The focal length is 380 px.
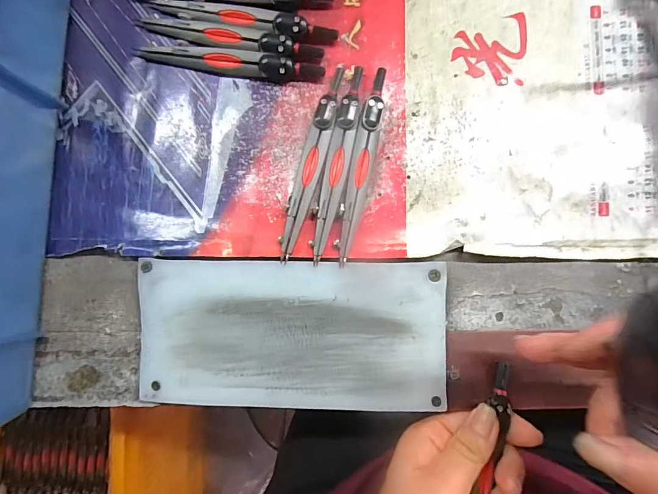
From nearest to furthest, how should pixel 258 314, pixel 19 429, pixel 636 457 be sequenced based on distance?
pixel 636 457
pixel 258 314
pixel 19 429

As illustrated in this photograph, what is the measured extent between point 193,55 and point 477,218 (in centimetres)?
22.1

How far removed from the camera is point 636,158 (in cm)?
25.3

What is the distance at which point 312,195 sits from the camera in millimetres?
249

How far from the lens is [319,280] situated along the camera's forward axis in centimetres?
24.7

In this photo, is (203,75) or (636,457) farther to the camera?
(203,75)

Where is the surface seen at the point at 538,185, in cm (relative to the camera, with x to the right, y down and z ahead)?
(14.0, -4.1, 25.5)

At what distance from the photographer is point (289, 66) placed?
9.98 inches

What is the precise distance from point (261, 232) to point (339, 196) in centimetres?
5.7

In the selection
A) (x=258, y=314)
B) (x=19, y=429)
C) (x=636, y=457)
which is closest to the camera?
(x=636, y=457)

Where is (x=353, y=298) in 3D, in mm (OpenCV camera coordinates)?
(16, 33, 247)

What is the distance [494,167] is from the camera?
25.7 cm

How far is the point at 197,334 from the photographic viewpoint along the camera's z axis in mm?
247

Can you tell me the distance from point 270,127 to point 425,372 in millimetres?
191

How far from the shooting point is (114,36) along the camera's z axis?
0.270m

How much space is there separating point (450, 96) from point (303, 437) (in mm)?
351

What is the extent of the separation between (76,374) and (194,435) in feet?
1.360

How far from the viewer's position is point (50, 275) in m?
0.260

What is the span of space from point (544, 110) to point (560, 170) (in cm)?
4.2

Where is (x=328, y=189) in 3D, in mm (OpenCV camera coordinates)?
(-1, -37, 249)

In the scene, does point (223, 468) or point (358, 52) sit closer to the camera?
point (358, 52)

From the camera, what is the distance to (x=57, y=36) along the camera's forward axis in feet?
0.848
